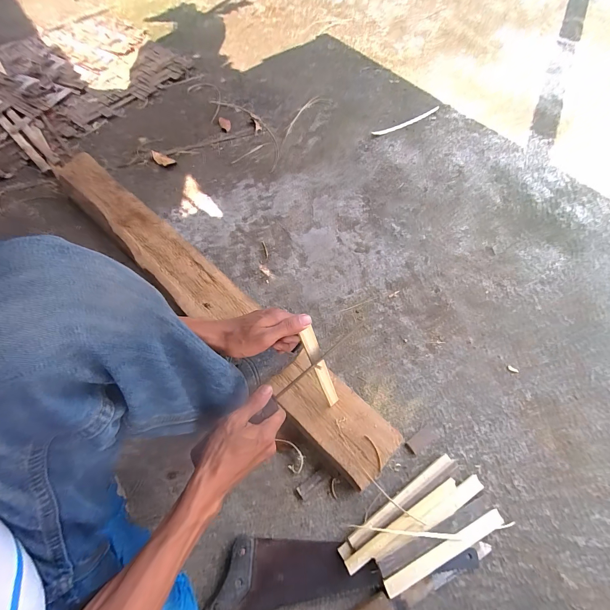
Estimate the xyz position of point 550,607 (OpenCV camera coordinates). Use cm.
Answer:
(37.7, 46.5, 46.5)

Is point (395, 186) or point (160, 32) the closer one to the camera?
point (395, 186)

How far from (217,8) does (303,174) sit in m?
1.133

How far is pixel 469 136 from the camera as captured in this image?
3.235ft

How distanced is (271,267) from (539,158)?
88.5 centimetres

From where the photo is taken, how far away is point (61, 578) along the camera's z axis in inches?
11.64

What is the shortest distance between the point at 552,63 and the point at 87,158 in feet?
5.405

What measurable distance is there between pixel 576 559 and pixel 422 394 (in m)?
0.329

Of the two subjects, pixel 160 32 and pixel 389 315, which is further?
pixel 160 32

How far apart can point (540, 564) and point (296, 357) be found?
0.519m

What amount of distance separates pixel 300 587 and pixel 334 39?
5.773ft

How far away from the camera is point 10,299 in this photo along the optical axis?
148mm

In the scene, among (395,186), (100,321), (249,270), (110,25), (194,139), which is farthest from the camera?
(110,25)

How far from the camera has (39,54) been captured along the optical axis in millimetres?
1198

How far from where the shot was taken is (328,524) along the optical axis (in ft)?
1.710

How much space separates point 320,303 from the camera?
2.395ft

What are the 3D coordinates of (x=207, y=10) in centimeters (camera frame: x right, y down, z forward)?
(-44.5, -134.6, 138.3)

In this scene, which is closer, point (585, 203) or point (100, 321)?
point (100, 321)

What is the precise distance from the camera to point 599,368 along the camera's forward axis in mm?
632

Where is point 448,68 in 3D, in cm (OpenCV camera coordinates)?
(54.7, -90.0, 115.0)

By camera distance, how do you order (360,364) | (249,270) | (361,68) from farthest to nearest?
(361,68)
(249,270)
(360,364)

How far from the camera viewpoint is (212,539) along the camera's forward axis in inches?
20.33

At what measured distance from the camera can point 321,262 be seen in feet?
2.568
